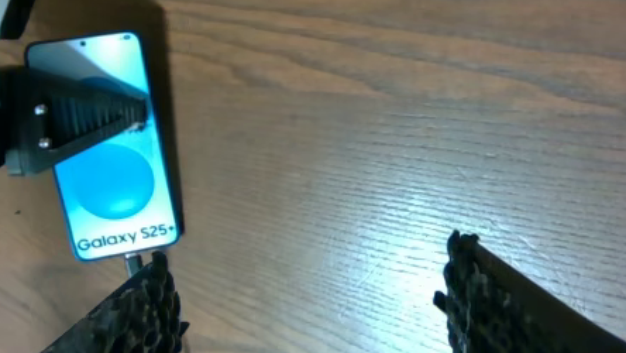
Measured left/right from the fingertips, the phone @ x=110, y=177 sits 5in to the left.
From where the picture was taken, the phone @ x=110, y=177 is about 13in away.
